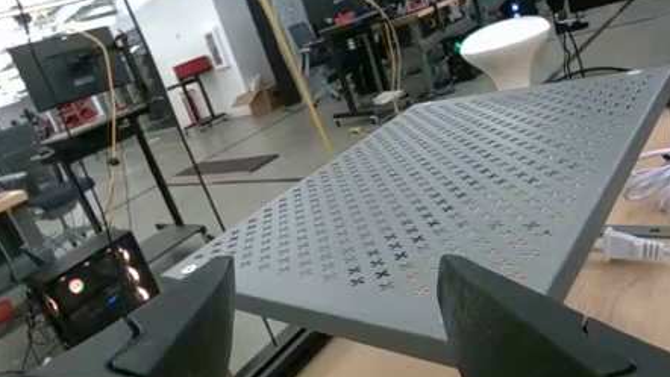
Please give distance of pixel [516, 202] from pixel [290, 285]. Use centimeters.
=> Around 11.7 centimeters
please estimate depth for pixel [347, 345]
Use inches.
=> Around 16.1 inches
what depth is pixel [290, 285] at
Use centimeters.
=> Around 23.7 centimeters
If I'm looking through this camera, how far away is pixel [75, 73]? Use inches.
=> Around 93.6 inches
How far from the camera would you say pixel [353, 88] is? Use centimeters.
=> Around 477.7 centimeters
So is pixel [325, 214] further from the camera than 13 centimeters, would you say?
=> Yes
